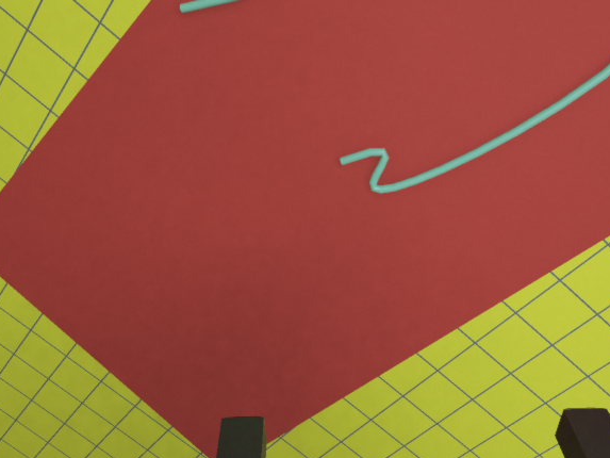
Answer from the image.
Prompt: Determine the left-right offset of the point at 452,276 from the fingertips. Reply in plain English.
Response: Measured left/right from the fingertips, the point at 452,276 sits 4.9 cm to the right.

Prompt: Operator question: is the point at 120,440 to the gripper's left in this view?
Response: Yep.

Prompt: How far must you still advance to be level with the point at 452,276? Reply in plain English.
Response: Along where the gripper points, the separation between its tips and the point at 452,276 is 13.6 cm.

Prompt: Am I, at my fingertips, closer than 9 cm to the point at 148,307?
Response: Nope.

